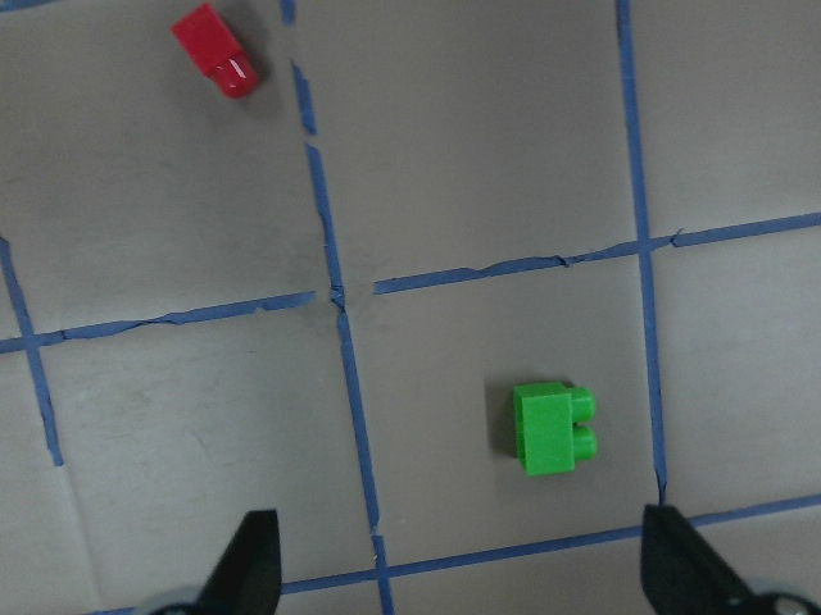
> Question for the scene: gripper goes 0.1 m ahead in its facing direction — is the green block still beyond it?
Yes
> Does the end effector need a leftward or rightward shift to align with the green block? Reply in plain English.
Right, judging by the image.
